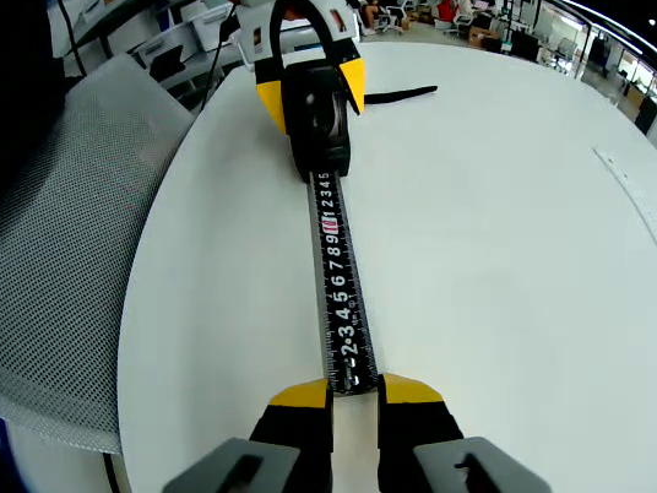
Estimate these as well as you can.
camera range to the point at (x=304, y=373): 12.8 centimetres
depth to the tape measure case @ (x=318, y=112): 16.1 centimetres
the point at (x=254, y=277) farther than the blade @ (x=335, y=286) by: 2.2 centimetres
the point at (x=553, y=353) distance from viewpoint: 10.4 centimetres
